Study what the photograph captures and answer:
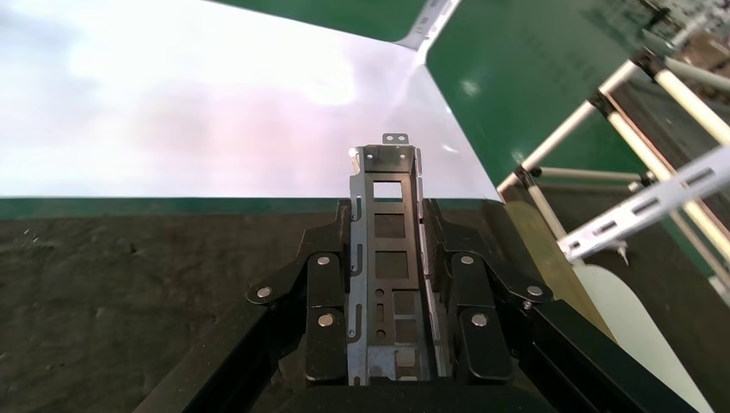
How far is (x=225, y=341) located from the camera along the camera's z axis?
88mm

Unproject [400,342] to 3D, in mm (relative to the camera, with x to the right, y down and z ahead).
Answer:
(12, 45, 126)

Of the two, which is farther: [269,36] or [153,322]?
[269,36]

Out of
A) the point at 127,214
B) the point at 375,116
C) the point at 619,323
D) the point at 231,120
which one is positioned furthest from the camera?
the point at 375,116

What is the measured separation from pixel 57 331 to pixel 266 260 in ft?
0.32

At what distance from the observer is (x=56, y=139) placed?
1.138 ft

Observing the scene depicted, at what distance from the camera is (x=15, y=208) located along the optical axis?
188 mm

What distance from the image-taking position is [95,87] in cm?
39.5

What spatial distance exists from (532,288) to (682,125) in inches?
35.49

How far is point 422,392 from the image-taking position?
6.9 centimetres

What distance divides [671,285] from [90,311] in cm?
140.9

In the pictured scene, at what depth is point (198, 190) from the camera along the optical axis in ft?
1.23

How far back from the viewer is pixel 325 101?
20.76 inches

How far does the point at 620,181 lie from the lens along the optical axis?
1257 mm

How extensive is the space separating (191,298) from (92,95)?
0.33m

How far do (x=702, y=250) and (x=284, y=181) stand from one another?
4.792 ft

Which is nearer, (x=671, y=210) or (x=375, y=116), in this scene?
(x=671, y=210)

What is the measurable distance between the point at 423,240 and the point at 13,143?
38.9 cm

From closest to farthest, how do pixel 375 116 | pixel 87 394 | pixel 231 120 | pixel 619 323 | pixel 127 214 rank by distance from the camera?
pixel 87 394 → pixel 127 214 → pixel 619 323 → pixel 231 120 → pixel 375 116

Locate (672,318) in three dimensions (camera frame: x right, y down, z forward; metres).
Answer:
(0.851, 0.299, 1.029)

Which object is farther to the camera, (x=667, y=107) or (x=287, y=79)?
(x=667, y=107)

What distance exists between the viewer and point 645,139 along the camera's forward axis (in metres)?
0.75

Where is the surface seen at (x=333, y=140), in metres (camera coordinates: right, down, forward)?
(-0.042, -0.092, 0.490)
